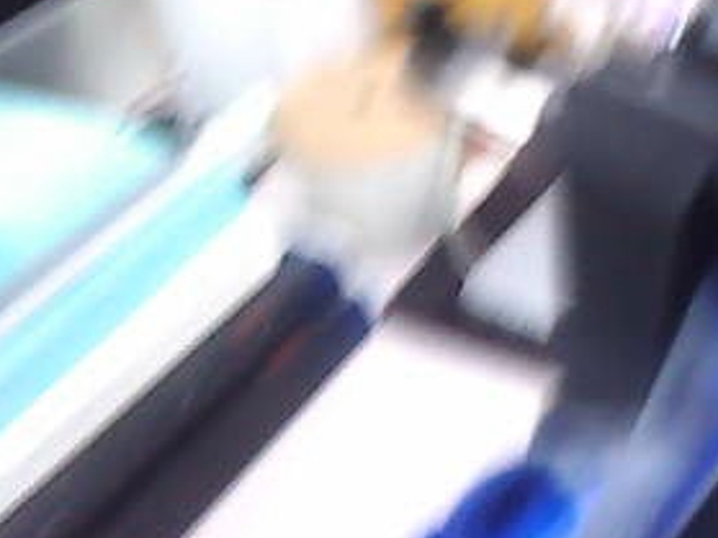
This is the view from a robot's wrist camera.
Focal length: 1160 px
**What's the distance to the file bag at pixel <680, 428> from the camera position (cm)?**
About 13.8 centimetres.

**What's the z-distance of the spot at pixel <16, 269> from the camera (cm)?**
Somewhere near 50.7 centimetres.

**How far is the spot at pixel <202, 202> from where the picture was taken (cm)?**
It's about 53.9 centimetres away.

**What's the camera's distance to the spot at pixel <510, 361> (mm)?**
Maybe 555 millimetres.

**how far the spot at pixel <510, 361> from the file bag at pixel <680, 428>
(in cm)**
My estimate is 41.9 centimetres.

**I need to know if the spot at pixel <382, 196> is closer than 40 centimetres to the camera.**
No

